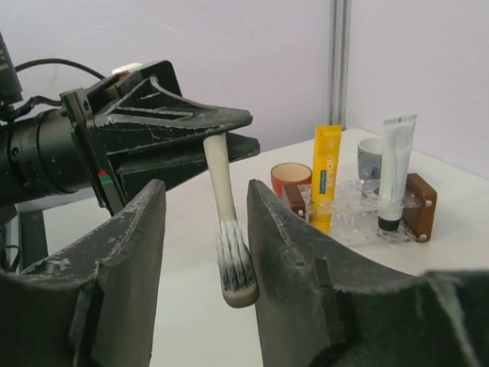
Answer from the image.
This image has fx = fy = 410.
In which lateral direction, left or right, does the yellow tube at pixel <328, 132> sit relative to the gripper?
The lateral correction needed for the yellow tube at pixel <328, 132> is to the right.
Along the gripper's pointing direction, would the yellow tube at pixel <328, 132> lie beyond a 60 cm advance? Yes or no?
no
